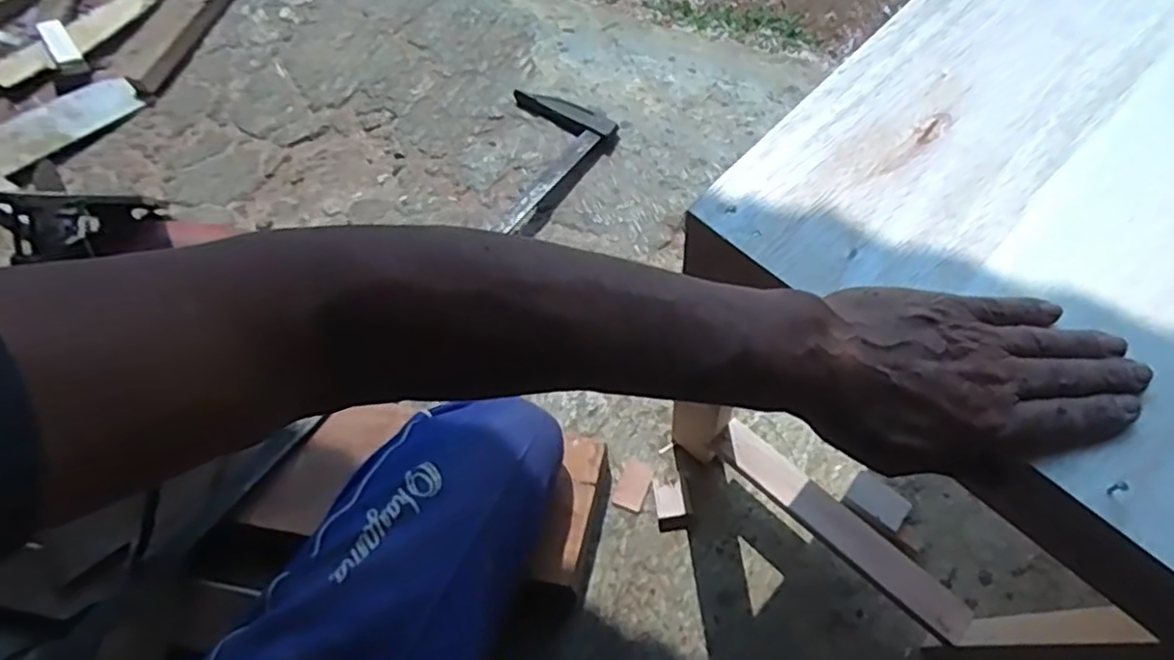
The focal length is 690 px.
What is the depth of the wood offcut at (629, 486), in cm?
80.0
